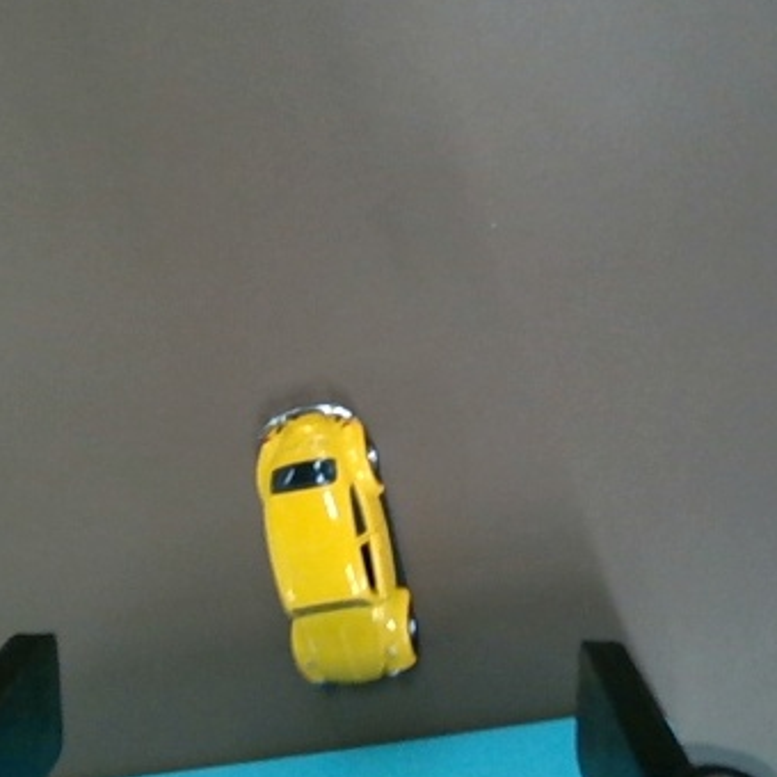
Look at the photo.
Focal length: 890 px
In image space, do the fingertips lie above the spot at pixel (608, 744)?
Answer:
Yes
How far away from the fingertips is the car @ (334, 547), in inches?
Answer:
About 6.4 in
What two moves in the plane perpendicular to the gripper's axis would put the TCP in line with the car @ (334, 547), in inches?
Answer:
0.2 in left; 1.4 in down
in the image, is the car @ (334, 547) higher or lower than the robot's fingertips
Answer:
Higher
